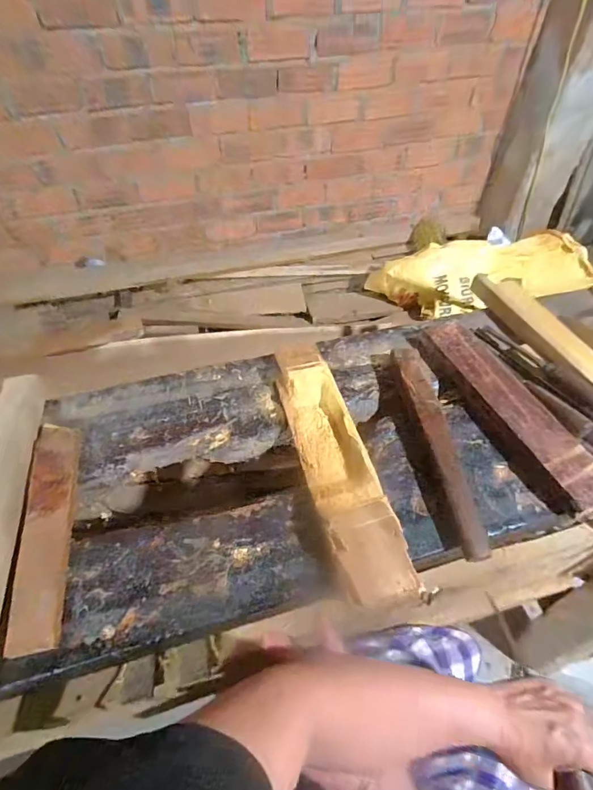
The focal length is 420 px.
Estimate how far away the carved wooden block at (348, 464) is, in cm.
57.9
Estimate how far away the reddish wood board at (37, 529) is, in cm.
53.0
